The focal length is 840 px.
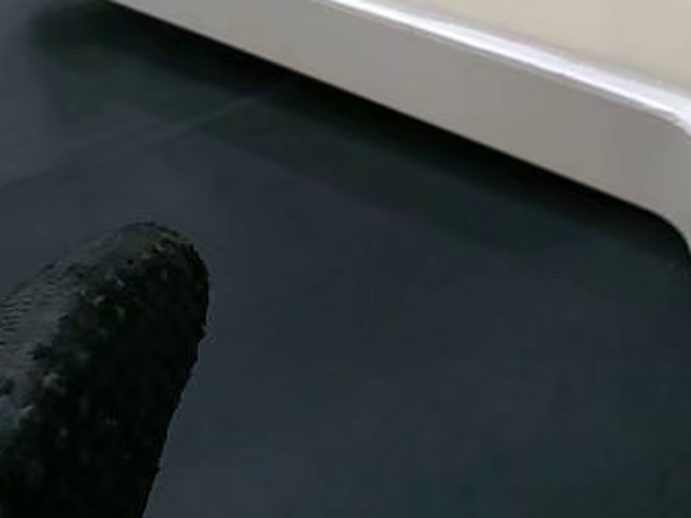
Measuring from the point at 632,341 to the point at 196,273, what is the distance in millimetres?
113

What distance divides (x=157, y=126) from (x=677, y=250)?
173mm

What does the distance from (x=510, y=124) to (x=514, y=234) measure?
0.028m

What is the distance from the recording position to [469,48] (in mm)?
204

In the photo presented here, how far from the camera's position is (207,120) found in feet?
0.919

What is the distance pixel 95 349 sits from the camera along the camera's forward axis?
0.246 ft

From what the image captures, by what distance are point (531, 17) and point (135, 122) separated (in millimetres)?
138

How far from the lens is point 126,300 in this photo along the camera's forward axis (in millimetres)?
83

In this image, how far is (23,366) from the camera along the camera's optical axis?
0.227ft

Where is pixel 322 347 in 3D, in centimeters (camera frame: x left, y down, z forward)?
(0.5, 2.0, 20.1)

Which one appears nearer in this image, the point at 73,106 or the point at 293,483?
the point at 293,483

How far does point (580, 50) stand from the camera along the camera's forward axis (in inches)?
8.95

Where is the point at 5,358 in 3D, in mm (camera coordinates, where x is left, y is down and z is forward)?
(27, 8, 70)

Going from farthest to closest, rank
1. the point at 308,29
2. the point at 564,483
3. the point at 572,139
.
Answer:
the point at 308,29 > the point at 572,139 > the point at 564,483

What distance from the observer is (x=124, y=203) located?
0.260 meters

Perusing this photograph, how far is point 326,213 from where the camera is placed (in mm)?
234

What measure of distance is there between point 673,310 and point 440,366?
2.06 inches

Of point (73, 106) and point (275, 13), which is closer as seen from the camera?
point (275, 13)

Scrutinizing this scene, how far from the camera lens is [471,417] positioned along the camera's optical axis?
0.177 meters

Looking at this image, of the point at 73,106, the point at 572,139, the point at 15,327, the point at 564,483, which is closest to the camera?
the point at 15,327

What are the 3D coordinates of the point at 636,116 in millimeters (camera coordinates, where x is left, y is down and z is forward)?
(-64, -31, 180)

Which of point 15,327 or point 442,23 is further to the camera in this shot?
point 442,23

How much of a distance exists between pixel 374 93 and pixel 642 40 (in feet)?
0.252
